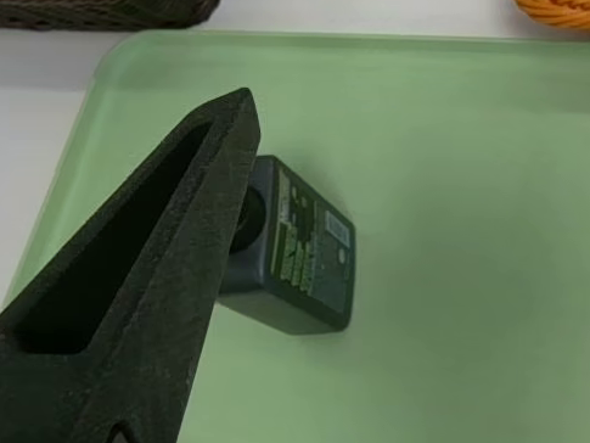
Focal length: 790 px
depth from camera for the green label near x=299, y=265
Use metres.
0.383 metres
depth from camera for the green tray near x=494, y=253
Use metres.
0.417 metres
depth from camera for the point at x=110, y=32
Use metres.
0.590 metres
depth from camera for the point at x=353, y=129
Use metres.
0.482 metres
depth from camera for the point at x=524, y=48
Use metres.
0.443 metres
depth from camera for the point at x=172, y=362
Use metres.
0.092 metres
